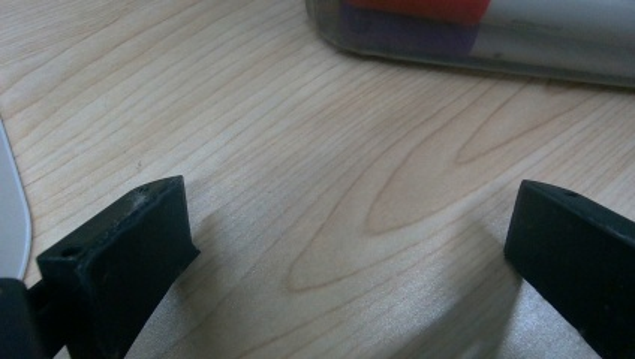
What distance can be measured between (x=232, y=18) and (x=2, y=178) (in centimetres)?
10.1

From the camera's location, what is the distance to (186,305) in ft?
0.30

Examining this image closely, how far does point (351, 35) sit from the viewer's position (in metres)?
0.12

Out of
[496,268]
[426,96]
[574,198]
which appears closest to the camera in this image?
[574,198]

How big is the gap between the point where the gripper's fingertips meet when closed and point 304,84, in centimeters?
4.7

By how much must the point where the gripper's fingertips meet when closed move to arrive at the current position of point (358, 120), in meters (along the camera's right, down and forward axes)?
(0.005, -0.029, 0.003)

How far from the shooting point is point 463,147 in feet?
0.37

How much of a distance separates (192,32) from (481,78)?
11.8 cm

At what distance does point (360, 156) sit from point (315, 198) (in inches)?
0.85

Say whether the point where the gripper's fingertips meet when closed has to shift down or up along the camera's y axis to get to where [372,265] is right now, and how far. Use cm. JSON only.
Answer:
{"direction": "down", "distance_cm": 1.8}

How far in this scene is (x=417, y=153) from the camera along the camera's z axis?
111 millimetres

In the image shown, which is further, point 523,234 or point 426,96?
point 426,96

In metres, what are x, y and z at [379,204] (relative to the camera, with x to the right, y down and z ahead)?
(0.020, 0.008, 0.103)

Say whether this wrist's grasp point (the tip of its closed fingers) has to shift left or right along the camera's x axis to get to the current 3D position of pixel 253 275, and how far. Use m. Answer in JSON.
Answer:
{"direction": "left", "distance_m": 0.028}

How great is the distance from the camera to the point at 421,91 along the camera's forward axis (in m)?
0.12

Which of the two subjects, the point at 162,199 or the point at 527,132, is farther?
the point at 527,132

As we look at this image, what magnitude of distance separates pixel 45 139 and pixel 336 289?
0.11 meters

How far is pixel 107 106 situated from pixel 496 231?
0.461 ft

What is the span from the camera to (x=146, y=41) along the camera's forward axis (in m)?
0.13

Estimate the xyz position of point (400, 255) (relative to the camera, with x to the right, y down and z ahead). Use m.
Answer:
(0.025, 0.022, 0.097)

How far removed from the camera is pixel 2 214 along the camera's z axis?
0.333 feet

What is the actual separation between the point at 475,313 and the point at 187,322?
8.0 centimetres

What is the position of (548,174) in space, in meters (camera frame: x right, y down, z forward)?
(0.077, -0.002, 0.108)

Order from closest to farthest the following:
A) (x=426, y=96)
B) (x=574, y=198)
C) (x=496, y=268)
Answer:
1. (x=574, y=198)
2. (x=496, y=268)
3. (x=426, y=96)

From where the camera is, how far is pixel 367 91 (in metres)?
0.12

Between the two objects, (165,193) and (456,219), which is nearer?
(165,193)

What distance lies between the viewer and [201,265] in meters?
0.10
